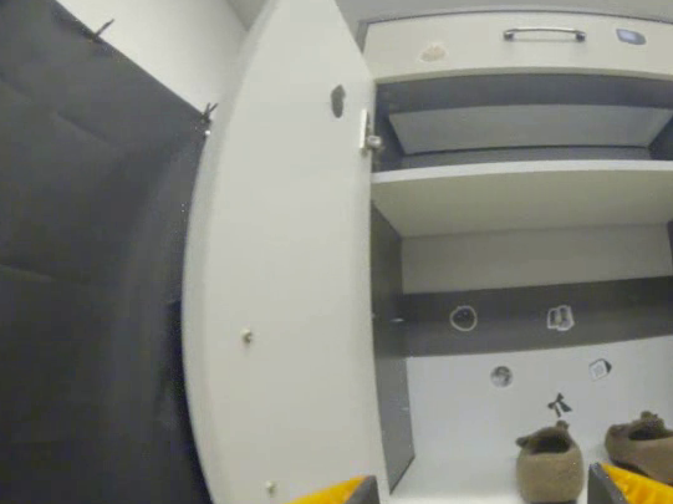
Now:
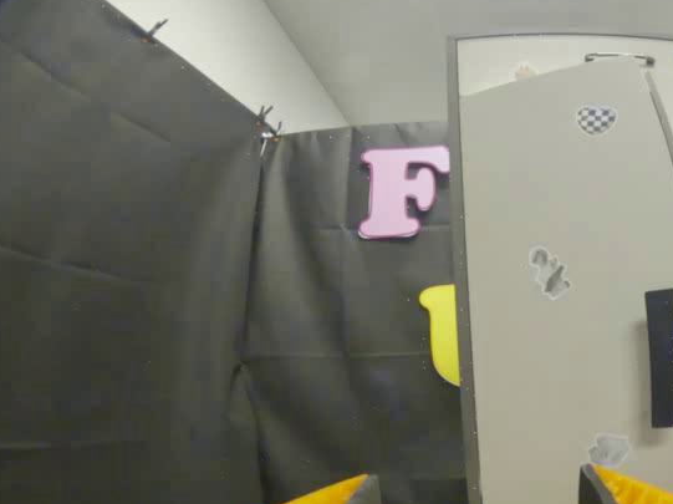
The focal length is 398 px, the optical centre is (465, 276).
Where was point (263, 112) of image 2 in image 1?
[208, 110]
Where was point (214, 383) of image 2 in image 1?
[143, 385]
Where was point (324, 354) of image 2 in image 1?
hidden
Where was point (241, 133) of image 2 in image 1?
[184, 132]
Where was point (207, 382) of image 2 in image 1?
[136, 384]
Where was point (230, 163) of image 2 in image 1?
[169, 162]
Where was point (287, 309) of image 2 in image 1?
hidden
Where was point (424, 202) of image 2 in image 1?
hidden
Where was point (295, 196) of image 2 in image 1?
hidden
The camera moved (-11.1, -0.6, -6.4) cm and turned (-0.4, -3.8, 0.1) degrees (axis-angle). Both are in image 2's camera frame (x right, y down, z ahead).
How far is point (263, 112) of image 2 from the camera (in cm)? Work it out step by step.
Same point in image 1: (208, 110)
Lens distortion: too large to triangulate
Depth by eye ≈ 125.4 cm
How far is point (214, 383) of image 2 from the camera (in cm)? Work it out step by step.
Same point in image 1: (143, 385)
Lens distortion: too large to triangulate
Depth by eye ≈ 82.7 cm
